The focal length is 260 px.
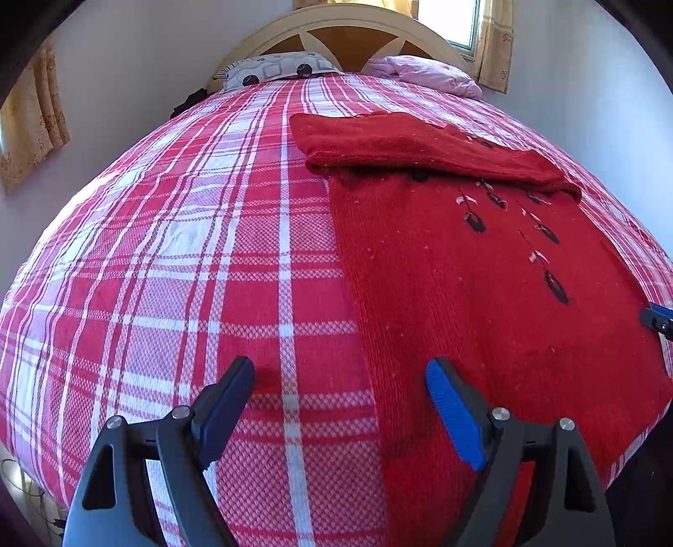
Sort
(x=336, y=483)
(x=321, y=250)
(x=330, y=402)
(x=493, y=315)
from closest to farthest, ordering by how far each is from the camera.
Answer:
(x=336, y=483) < (x=330, y=402) < (x=493, y=315) < (x=321, y=250)

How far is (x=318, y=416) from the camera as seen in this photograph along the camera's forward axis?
0.352ft

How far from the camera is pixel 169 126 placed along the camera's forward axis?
0.468 metres

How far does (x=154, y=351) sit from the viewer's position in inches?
4.73

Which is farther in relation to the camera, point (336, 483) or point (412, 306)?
point (412, 306)

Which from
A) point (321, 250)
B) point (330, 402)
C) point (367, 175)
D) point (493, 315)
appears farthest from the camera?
point (367, 175)

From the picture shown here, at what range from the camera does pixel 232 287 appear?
0.498 feet

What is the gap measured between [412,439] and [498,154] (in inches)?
16.06

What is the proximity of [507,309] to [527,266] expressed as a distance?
5.9cm

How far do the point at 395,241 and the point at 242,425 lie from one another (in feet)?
0.473

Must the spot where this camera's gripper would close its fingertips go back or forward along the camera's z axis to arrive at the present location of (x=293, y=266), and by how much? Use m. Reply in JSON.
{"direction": "forward", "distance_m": 0.032}

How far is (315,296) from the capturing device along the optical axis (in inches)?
5.86

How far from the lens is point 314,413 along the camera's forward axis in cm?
10.8

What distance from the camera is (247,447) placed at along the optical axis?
0.315ft

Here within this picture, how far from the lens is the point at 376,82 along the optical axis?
891 millimetres

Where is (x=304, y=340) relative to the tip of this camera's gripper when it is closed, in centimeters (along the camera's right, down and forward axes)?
(-1.7, -0.9, 0.0)

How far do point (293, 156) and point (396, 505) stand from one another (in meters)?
0.331

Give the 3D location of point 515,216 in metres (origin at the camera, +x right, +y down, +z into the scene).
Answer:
(0.180, -0.075, 0.213)

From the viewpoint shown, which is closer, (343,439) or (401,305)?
(343,439)

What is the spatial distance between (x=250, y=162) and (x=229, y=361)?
24.8 cm

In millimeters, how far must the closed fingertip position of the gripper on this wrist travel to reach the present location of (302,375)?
22

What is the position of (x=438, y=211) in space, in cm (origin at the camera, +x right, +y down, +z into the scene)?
(8.4, -6.6, 20.1)

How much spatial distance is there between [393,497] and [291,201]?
219 mm

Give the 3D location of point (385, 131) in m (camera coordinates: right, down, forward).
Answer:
(0.052, -0.176, 0.247)

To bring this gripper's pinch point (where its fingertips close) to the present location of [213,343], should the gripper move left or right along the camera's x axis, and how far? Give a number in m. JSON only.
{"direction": "left", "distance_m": 0.067}

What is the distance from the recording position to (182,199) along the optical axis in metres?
0.221

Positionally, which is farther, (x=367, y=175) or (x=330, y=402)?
(x=367, y=175)
